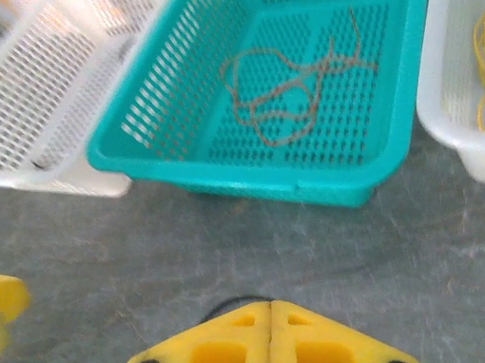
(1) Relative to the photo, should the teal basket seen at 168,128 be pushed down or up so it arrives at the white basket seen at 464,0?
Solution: up
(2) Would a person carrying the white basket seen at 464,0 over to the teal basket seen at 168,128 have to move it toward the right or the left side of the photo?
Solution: left
